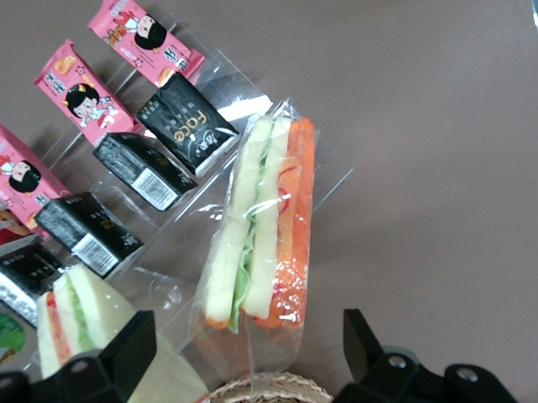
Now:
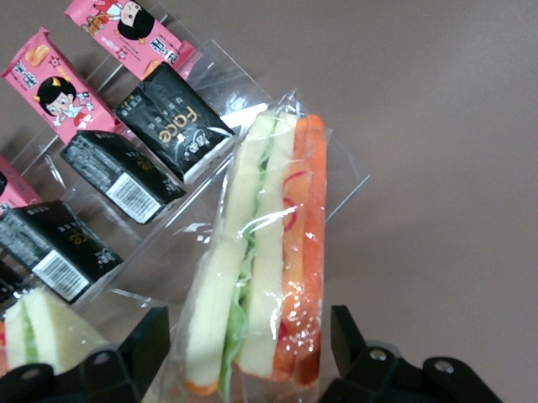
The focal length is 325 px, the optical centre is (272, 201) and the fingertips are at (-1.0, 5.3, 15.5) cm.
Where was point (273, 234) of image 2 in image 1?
[270, 216]
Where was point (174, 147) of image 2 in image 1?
[187, 145]
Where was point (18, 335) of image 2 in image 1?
[65, 301]
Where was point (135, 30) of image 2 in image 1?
[150, 41]
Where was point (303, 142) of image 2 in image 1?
[295, 142]
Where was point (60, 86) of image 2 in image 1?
[85, 91]
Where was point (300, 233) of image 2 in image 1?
[291, 216]
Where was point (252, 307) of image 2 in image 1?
[254, 270]
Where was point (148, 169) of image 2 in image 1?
[165, 164]
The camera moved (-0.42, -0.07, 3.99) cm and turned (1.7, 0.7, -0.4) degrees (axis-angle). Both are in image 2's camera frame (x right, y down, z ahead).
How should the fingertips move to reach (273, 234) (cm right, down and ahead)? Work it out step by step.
In image 1: (270, 216)
Lens distortion: small
Corrected for the turn = (270, 216) rotated by (-1.7, -0.7, 0.4) degrees = (266, 226)
Shift in y = 226 - 234 = -8 px, too small to triangulate
Estimated depth ≈ 13.9 cm
Right of the camera = (x - centre x) × depth / focal length = (273 - 272) × 13.9 / 325 = 0.0 cm
Down from the camera = (y - centre y) × depth / focal length = (234 - 201) × 13.9 / 325 = 1.4 cm
Offset = (right, down, depth) - fingertips = (0.0, 1.4, 13.9) - (-1.0, 5.3, 15.5) = (1.0, -3.9, -1.6) cm
If I closed now, would that point be between the fingertips? no
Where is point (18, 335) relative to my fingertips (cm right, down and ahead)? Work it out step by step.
In image 1: (65, 301)
Lens distortion: small
Corrected for the turn = (65, 301) rotated by (-1.7, -0.7, 0.4) degrees = (57, 311)
Shift in x = 57 - 18 = 39 px
Pixels from centre = 57 - 272 = -215 px
Depth = (focal length × move right - pixels from centre × move ahead) / shift = (325 × (-0.42) - (-215) × 3.99) / 39 = (-136.5 - (-857.85)) / 39 = 721.35 / 39 = 18.5 cm
Right of the camera ≈ -14.7 cm
Down from the camera ≈ 7.7 cm
Offset = (right, down, depth) - fingertips = (-14.7, 7.7, 18.5) - (-1.0, 5.3, 15.5) = (-13.7, 2.4, 3.0) cm
If I closed now, would that point be between the fingertips? no
